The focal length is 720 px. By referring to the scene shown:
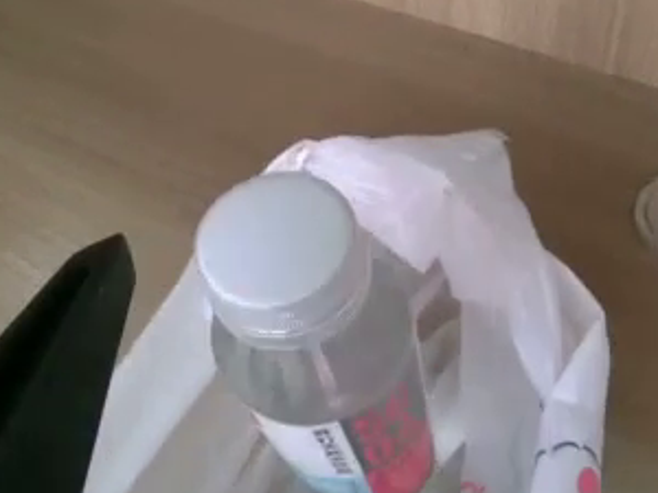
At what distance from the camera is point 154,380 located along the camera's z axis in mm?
300

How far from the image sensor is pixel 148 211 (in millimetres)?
434

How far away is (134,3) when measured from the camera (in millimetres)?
566

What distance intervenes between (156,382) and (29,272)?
6.43 inches

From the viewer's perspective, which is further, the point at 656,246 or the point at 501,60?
the point at 501,60

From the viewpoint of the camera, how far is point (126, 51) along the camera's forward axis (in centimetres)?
53.2

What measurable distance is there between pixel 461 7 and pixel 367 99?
9.4 centimetres

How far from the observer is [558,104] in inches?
17.58

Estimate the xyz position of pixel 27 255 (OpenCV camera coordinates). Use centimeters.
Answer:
(-17.8, 0.6, 43.0)

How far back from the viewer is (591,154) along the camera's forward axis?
41.9cm

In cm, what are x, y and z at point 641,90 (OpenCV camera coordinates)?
(19.5, -9.7, 44.5)

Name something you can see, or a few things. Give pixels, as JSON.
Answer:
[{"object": "bag", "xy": [534, 426]}, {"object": "bottle", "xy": [310, 347]}]

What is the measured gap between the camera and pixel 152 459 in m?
0.301

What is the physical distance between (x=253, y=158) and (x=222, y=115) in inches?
1.90

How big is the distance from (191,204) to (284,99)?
0.328ft

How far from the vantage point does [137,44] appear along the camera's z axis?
533mm

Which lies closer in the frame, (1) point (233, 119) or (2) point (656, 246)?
(2) point (656, 246)
